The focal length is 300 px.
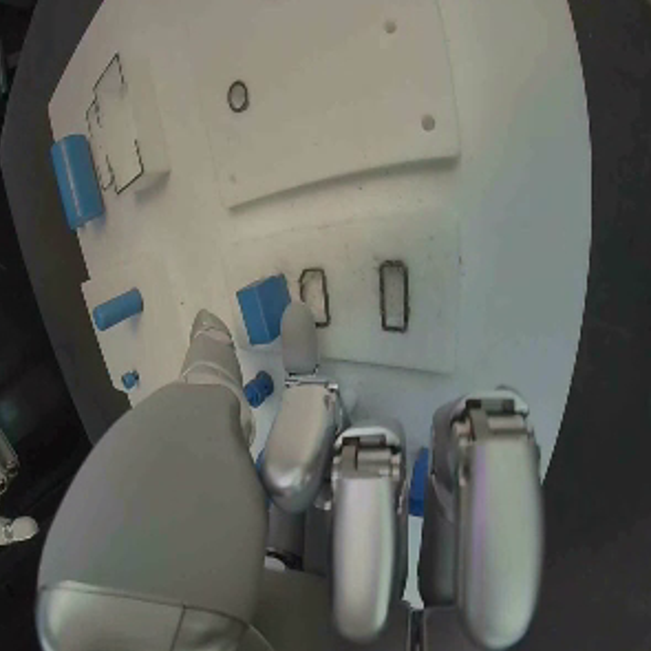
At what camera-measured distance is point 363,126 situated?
4.35 inches

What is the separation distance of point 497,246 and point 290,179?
8.5 cm

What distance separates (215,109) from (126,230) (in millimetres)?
104

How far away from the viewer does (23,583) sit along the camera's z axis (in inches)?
14.19

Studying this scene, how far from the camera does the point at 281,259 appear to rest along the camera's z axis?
14.0 centimetres

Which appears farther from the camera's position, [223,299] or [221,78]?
[223,299]

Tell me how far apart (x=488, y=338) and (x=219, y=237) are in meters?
0.132

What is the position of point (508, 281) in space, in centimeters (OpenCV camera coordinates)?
(7.2, -1.6, 11.1)

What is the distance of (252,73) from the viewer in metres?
0.119

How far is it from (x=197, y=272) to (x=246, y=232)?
0.134 feet

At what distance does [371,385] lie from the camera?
14.7cm

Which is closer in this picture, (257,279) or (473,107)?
(473,107)

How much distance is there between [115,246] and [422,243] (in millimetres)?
204

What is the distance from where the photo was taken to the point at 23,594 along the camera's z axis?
13.16 inches

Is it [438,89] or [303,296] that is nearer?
[438,89]

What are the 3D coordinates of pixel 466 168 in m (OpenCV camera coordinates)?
(0.054, -0.048, 0.107)

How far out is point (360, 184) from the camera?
0.402 feet

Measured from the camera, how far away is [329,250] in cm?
13.1

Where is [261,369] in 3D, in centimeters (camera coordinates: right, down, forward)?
(-3.7, 2.0, 17.4)

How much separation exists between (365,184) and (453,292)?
4.8cm

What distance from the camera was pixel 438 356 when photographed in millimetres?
125
